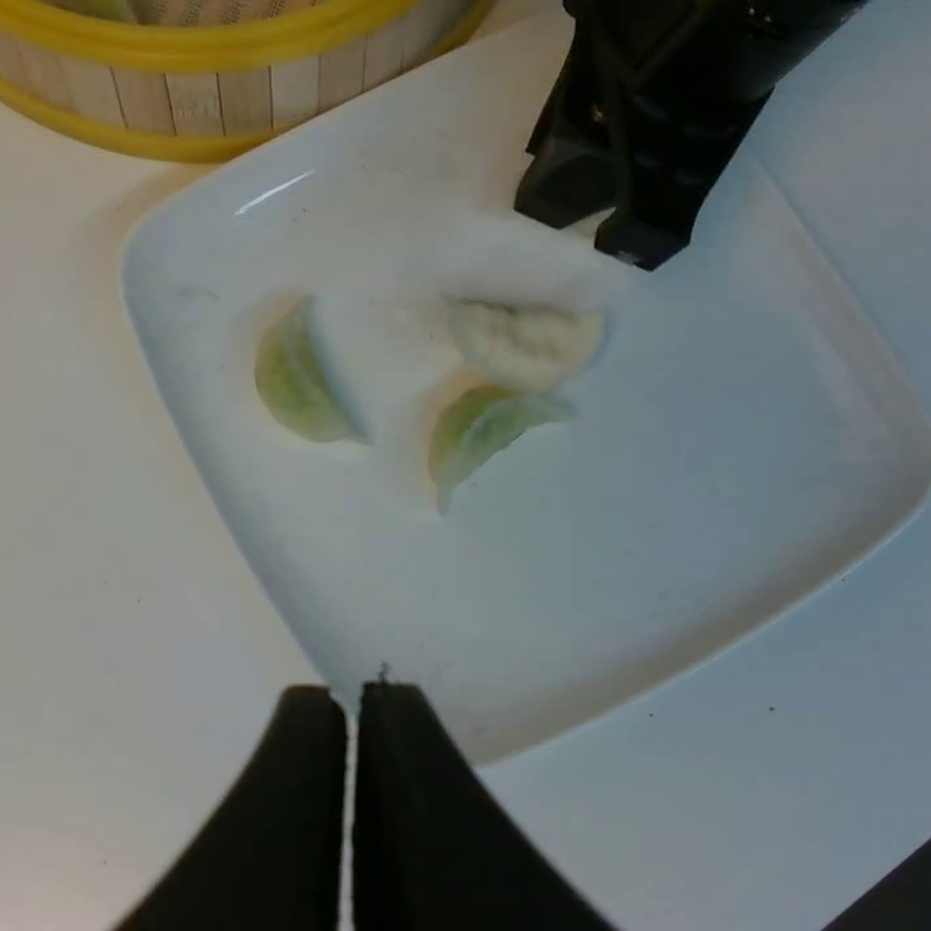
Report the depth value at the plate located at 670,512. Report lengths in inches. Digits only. 16.5
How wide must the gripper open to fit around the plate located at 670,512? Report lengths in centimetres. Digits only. 24.2
